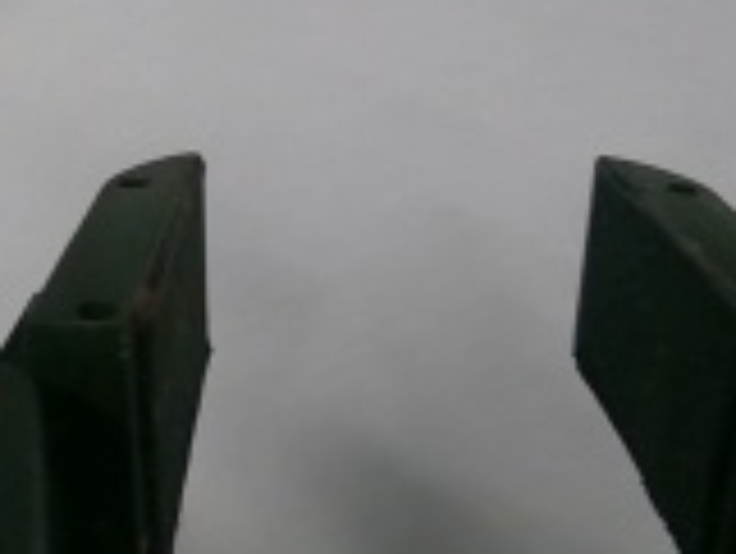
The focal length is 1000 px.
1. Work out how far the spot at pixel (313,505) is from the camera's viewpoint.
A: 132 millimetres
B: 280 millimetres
A: 132 millimetres
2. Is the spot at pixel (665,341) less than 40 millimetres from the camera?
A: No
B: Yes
A: No
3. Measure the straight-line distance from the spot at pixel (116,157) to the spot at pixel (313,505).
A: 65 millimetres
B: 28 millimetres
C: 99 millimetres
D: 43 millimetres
A: 65 millimetres
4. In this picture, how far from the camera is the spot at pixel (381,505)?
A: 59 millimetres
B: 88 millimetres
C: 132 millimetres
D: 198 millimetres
C: 132 millimetres
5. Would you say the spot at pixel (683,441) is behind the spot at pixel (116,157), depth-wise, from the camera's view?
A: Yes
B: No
B: No
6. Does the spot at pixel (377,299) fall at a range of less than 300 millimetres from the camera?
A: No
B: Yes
B: Yes
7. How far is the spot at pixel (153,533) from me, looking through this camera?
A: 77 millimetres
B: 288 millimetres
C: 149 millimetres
A: 77 millimetres
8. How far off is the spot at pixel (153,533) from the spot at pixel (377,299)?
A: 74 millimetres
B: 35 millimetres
A: 74 millimetres
